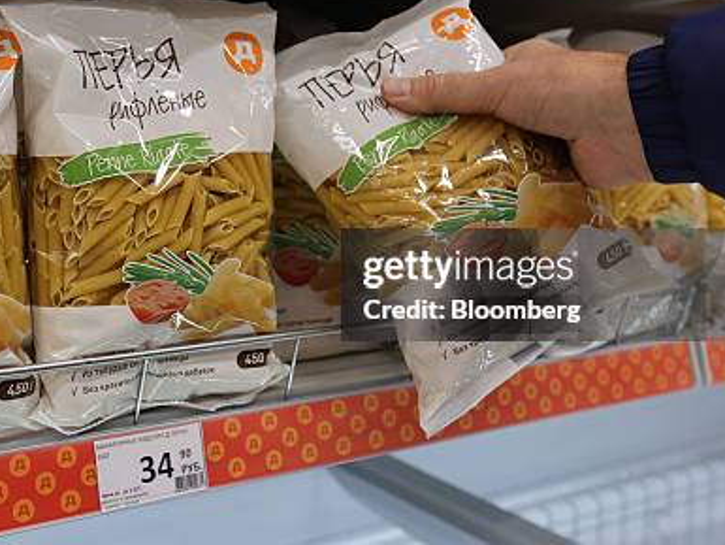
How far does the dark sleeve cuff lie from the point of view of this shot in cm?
About 93cm
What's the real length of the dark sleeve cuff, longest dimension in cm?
About 9cm
